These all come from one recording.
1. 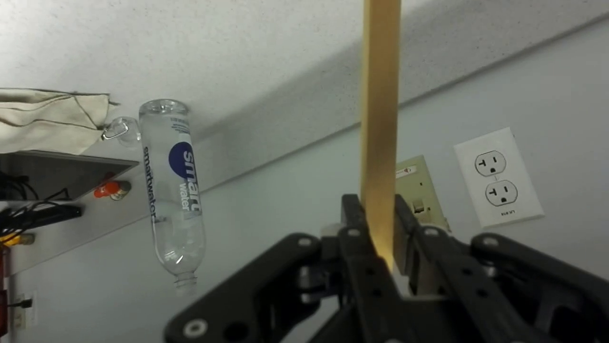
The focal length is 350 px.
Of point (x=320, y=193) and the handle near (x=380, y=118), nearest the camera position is the handle near (x=380, y=118).
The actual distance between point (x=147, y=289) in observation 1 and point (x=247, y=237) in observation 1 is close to 36.9 cm.
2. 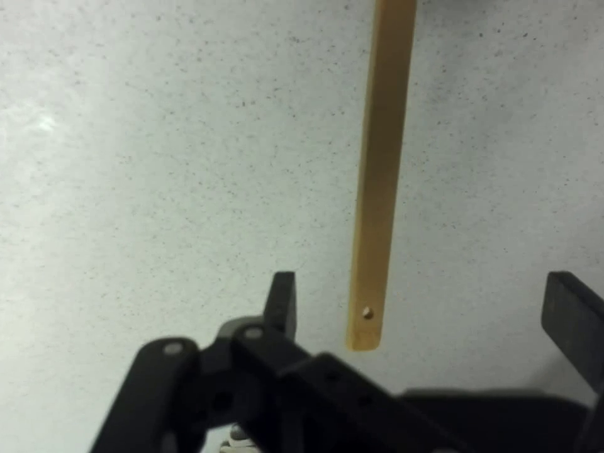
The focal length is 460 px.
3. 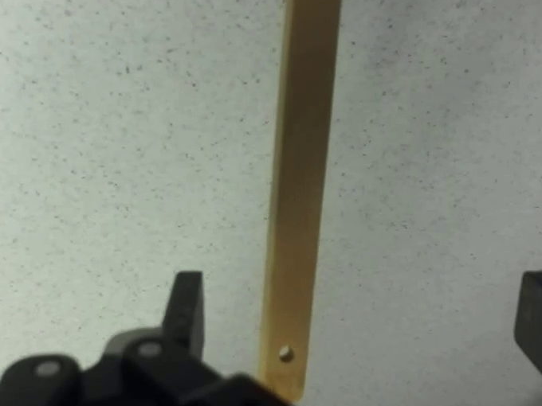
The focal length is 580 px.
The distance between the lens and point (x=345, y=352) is 45.7 cm.
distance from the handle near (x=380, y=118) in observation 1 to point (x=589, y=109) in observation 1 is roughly 39.5 cm
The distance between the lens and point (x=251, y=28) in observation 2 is 26.2 cm.
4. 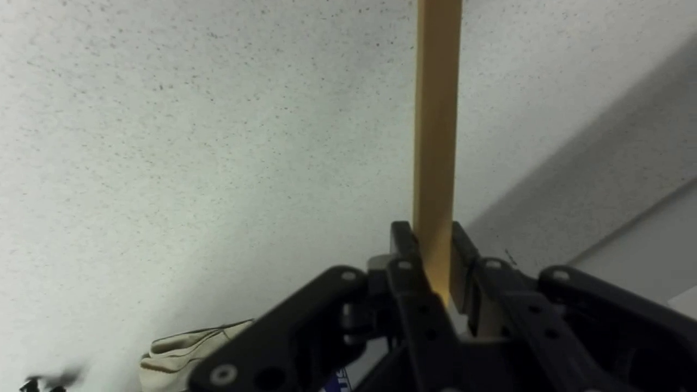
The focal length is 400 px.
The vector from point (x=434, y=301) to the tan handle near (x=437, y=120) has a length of 6.5 cm.
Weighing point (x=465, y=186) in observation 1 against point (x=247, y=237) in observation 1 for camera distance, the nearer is point (x=465, y=186) in observation 1.
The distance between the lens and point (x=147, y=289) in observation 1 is 84.9 cm.
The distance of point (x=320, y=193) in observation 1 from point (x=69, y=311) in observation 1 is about 94.3 cm.
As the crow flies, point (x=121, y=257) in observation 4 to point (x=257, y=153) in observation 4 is 17.3 cm.
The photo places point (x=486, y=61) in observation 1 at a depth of 45.2 cm.
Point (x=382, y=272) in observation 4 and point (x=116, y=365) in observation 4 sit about 57.0 cm from each other.
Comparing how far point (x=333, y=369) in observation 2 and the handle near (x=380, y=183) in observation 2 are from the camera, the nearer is point (x=333, y=369) in observation 2.
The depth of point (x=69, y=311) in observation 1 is 104.3 cm.
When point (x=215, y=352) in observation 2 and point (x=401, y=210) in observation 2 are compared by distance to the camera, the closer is point (x=215, y=352) in observation 2.
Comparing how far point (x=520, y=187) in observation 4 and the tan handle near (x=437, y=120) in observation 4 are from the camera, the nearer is the tan handle near (x=437, y=120) in observation 4.
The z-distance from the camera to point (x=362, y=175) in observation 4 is 40.4 cm.
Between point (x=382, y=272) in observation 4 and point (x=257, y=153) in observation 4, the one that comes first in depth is point (x=382, y=272) in observation 4.
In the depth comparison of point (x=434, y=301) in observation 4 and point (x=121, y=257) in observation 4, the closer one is point (x=434, y=301) in observation 4.
